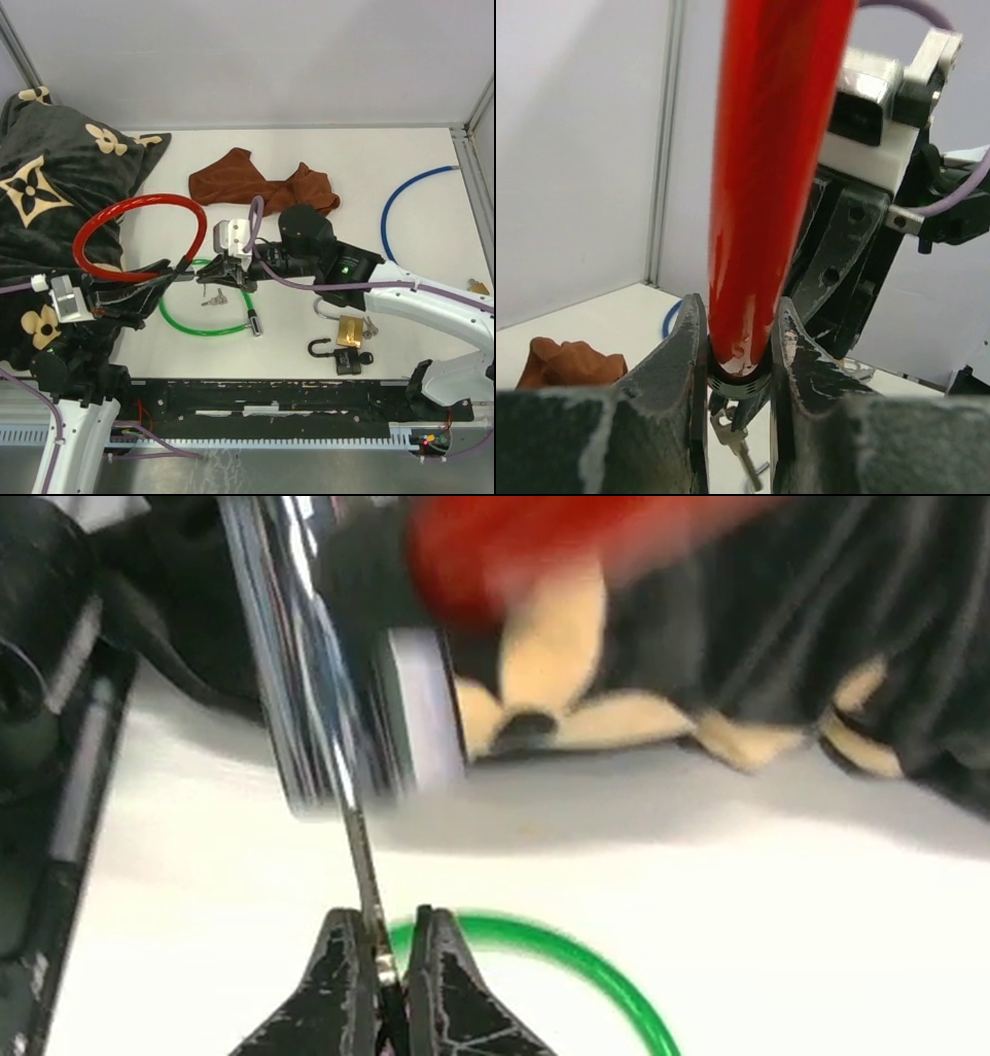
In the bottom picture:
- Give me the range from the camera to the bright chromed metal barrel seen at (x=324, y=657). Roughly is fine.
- I'd say 11 cm.
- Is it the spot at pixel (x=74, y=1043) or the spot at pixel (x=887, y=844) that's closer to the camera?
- Closer: the spot at pixel (x=74, y=1043)
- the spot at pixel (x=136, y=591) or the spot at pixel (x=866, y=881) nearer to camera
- I'd say the spot at pixel (x=136, y=591).
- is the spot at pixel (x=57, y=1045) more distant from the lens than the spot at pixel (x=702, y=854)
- no
